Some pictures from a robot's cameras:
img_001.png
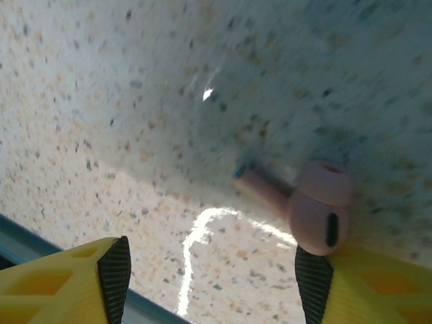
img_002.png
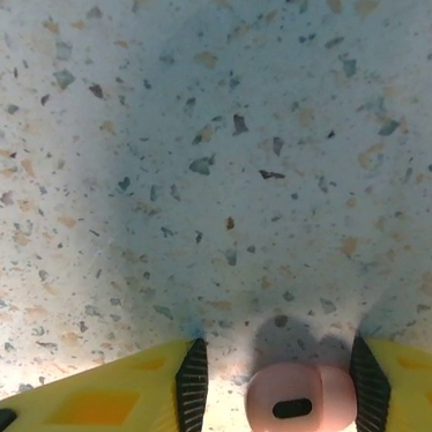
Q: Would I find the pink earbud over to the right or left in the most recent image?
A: right
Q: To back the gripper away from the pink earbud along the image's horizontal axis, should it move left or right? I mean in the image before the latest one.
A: left
